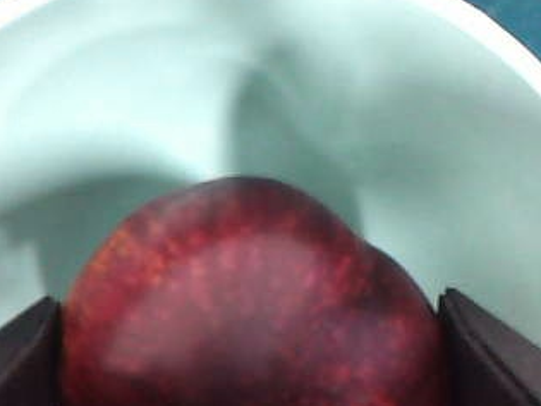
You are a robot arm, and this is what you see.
quick q: pixel (81, 117) farther from cam than the plum at (255, 360)? Reply YES or NO.
YES
quick q: pixel (110, 153) farther from cam than pixel (538, 104)? Reply YES or NO.
YES
quick q: pixel (340, 229) farther from cam than pixel (6, 243)? Reply YES or NO.
NO
What's the depth of pixel (224, 298) in this frame, in millimetres? Just the number.
100
